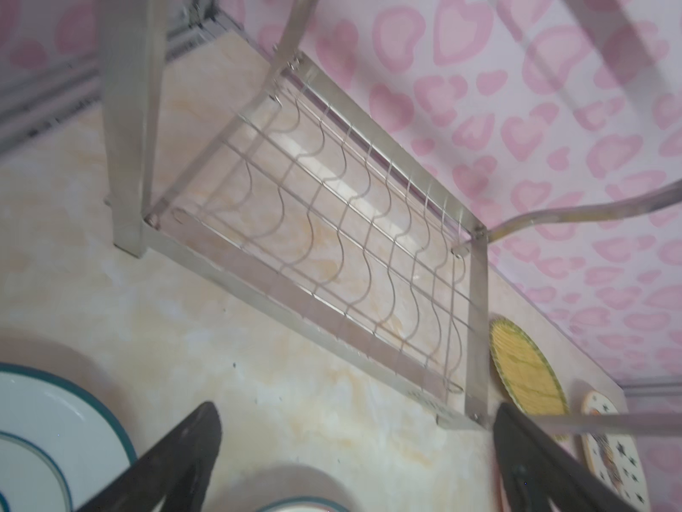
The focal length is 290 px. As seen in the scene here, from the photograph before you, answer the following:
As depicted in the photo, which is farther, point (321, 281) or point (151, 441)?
point (321, 281)

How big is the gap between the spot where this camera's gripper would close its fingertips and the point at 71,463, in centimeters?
20.0

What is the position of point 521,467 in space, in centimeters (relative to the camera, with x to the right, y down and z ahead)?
(5.1, 5.5, 7.7)

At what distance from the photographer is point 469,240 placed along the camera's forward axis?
48.1 centimetres

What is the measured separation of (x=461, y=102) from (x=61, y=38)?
1.530 feet

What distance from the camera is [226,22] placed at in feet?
1.393

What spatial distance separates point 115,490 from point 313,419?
233 mm

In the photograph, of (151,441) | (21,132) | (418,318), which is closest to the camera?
(151,441)

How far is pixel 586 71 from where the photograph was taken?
13.24 inches

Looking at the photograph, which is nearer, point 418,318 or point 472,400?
point 472,400

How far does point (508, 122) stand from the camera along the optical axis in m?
0.405

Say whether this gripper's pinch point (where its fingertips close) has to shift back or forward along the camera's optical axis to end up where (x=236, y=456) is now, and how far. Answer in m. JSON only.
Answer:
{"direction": "forward", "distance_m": 0.138}

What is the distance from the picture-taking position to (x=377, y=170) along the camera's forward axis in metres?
0.467

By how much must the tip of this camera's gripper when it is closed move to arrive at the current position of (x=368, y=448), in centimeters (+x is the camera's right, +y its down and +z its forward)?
(2.4, 13.4, 19.7)

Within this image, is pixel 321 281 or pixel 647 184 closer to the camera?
pixel 321 281

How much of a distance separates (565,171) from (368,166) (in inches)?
12.02

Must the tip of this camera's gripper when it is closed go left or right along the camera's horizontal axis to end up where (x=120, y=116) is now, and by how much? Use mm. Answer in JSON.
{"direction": "left", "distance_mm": 111}

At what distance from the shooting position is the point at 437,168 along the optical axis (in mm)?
493

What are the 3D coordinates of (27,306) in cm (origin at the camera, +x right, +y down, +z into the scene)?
(-21.4, 3.2, 20.7)

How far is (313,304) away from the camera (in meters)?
0.319

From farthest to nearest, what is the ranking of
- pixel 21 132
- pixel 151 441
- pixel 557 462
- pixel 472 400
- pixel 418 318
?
pixel 418 318
pixel 472 400
pixel 21 132
pixel 151 441
pixel 557 462

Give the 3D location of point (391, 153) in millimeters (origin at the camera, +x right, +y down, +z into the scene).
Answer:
(73, -139, 411)

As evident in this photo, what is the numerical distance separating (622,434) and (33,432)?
0.410 m

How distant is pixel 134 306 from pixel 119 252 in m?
0.045

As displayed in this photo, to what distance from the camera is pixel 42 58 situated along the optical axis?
11.10 inches

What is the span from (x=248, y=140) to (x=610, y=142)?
488 mm

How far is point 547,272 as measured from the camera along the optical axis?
1.853ft
